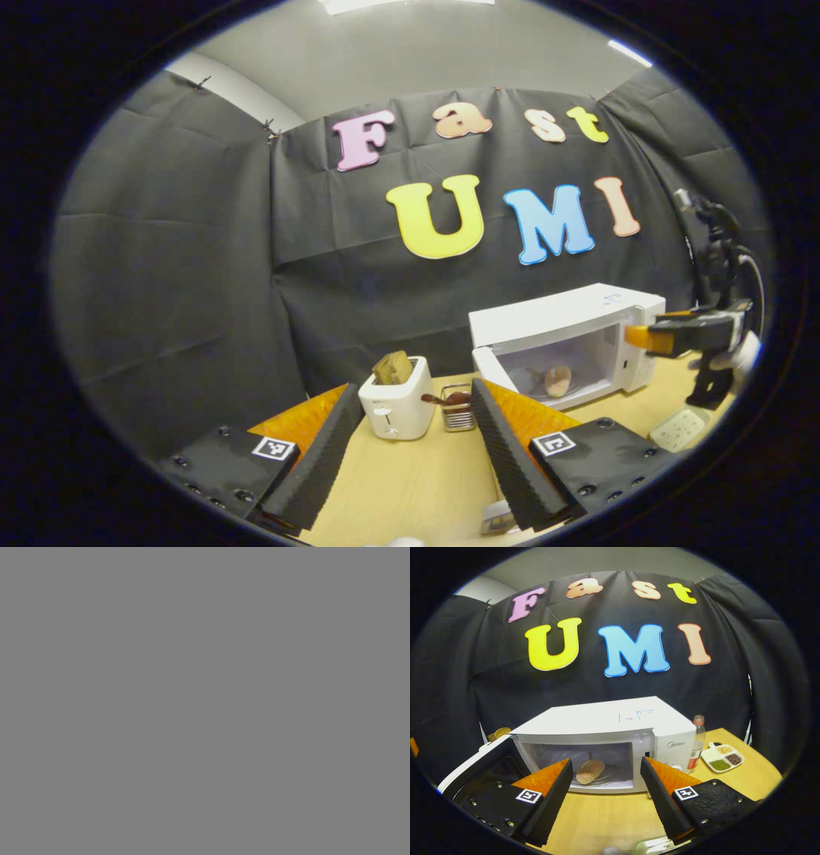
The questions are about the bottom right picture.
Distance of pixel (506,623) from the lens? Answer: Approximately 52.5 centimeters.
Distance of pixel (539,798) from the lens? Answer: Approximately 5.6 centimeters.
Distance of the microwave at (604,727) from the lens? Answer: Approximately 26.6 centimeters.
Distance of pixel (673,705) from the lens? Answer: Approximately 66.8 centimeters.
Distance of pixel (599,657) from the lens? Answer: Approximately 63.1 centimeters.
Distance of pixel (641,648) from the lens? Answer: Approximately 63.3 centimeters.
